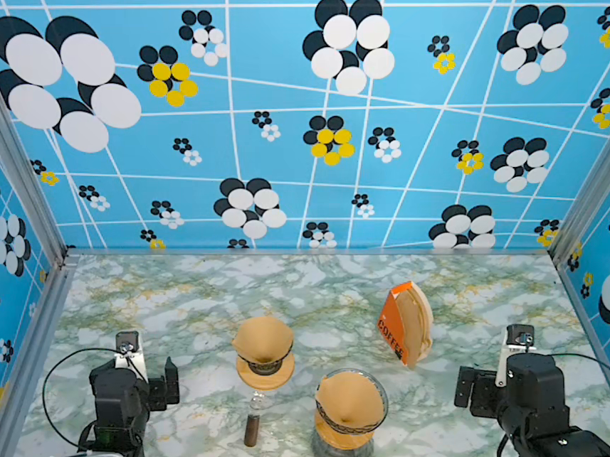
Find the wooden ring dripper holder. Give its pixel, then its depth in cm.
(275, 381), 88.0 cm
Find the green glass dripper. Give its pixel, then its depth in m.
(259, 368), 0.898 m
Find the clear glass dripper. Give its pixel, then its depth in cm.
(352, 401), 81.8 cm
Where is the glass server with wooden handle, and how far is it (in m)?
(252, 424), 0.880 m
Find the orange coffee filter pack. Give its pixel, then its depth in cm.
(405, 321), 99.9 cm
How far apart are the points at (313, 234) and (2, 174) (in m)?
0.673
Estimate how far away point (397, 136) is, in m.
1.052
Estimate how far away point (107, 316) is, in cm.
111.8
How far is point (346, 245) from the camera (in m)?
1.269
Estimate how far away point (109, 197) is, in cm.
116.5
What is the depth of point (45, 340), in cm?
110.1
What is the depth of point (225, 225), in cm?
122.5
